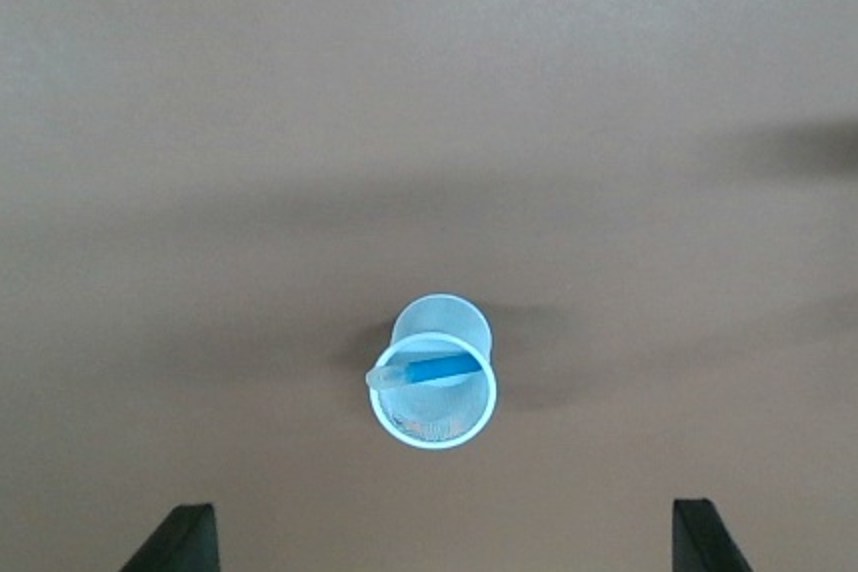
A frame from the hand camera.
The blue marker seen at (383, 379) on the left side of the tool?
yes
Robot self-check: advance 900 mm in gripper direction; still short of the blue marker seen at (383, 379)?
no
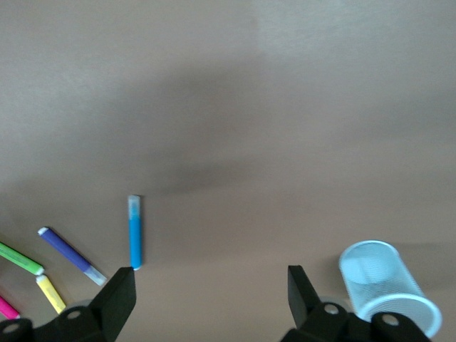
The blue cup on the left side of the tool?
no
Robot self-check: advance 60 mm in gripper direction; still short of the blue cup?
yes
